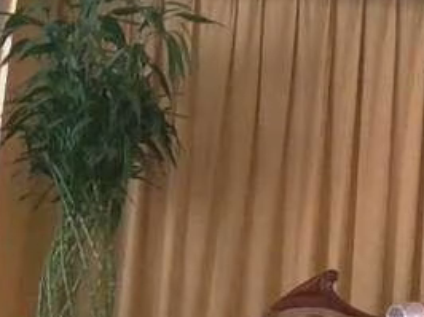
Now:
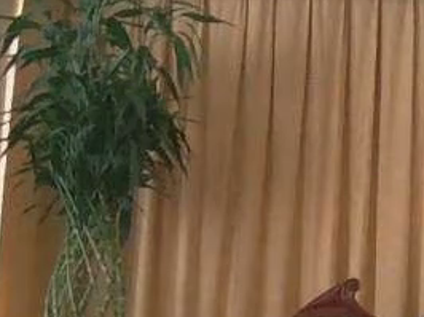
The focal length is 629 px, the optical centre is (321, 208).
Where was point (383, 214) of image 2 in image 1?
[361, 209]
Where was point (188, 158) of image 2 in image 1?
[177, 151]
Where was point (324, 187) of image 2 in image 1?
[306, 182]
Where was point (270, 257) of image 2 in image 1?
[253, 247]
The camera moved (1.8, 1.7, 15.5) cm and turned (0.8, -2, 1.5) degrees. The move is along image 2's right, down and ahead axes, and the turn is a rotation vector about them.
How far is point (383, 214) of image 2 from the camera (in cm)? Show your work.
Match in image 1: (361, 209)
Lens distortion: small
Corrected for the turn = (361, 209) rotated by (-0.8, 2, -1.5) degrees = (383, 216)
Disparity in y = 216 − 214 = 2 px, too small to triangulate
Depth ≈ 299.8 cm
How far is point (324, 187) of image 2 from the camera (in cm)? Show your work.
Match in image 1: (306, 182)
Lens distortion: small
Corrected for the turn = (306, 182) rotated by (-0.8, 2, -1.5) degrees = (327, 191)
Disparity in y = 191 − 187 = 4 px, too small to triangulate
Depth ≈ 303.2 cm
